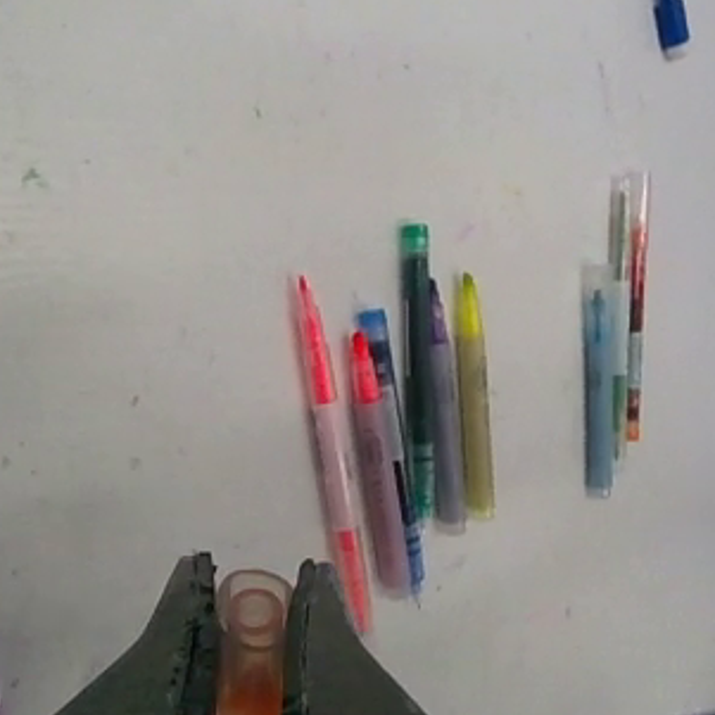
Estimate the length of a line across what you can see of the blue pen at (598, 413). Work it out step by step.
Actual span ≈ 11.8 cm
Endpoints: (598, 267), (598, 497)
Apparent span = 497 - 267 = 230 px
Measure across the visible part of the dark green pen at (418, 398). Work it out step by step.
Actual span ≈ 11.6 cm
Endpoints: (413, 224), (423, 518)
Apparent span = √((423 - 413)² + (518 - 224)²) = 294 px
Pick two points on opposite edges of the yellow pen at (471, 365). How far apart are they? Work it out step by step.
Actual span ≈ 10.3 cm
Endpoints: (466, 274), (481, 516)
Apparent span = √((481 - 466)² + (516 - 274)²) = 242 px
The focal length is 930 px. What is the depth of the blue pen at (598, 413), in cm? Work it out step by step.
Depth = focal length · actual span / apparent span = 930 · 11.8 / 230 = 47.7 cm
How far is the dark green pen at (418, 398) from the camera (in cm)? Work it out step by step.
Depth = focal length · actual span / apparent span = 930 · 11.6 / 294 = 36.7 cm
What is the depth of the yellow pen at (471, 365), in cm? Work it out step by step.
Depth = focal length · actual span / apparent span = 930 · 10.3 / 242 = 39.6 cm
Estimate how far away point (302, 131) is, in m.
0.317
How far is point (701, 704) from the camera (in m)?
0.605
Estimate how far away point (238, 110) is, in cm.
29.7
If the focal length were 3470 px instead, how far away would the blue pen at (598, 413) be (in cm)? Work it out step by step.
Depth = focal length · actual span / apparent span = 3470 · 11.8 / 230 = 178.0 cm
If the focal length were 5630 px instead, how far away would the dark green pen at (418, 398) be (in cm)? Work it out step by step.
Depth = focal length · actual span / apparent span = 5630 · 11.6 / 294 = 222.1 cm
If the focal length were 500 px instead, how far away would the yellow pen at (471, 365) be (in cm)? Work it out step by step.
Depth = focal length · actual span / apparent span = 500 · 10.3 / 242 = 21.3 cm
